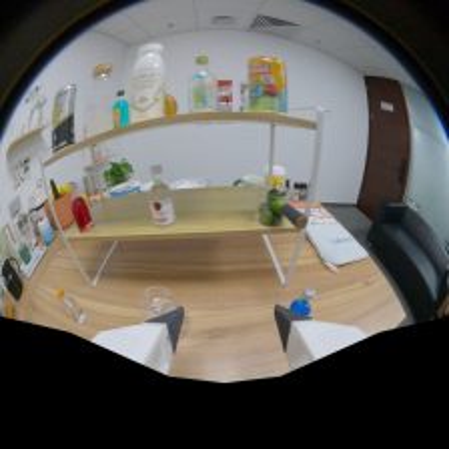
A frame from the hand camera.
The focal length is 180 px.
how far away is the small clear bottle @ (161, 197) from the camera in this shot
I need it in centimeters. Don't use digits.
Twenty-five centimetres
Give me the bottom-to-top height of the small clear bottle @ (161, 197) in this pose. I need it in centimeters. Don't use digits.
Twenty-five centimetres
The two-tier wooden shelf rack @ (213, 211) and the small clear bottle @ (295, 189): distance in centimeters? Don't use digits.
Fifty-four centimetres
